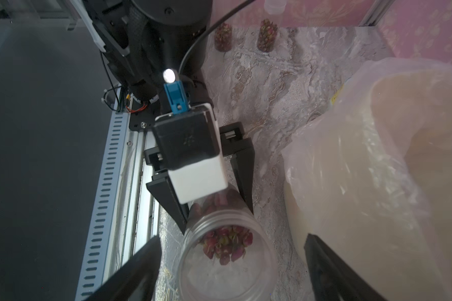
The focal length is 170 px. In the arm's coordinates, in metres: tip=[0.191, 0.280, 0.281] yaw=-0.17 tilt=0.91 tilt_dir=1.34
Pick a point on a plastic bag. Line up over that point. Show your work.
Plastic bag: at (379, 162)
Going straight down, the gripper lands at: (222, 239)
Offset right in the picture ~ 0.103 m
Offset up in the picture ~ 0.048 m
Picture right, in the arm's axes = (cos(yaw), sin(yaw)) = (cos(-0.17), sin(-0.17)) = (0.986, -0.169)
Picture up, in the arm's axes = (-sin(yaw), cos(yaw)) = (0.169, 0.986)
Move = offset right * picture right + offset up * picture up = 0.103 * (0.986, -0.169) + 0.048 * (0.169, 0.986) = (0.110, 0.030) m
Goal = tip + move = (0.191, 0.280) + (0.110, 0.030) = (0.301, 0.310) m
Length of the move = sqrt(0.110**2 + 0.030**2) = 0.114 m
Lined up before moving (within 0.02 m)? 0.114 >= 0.02, so no
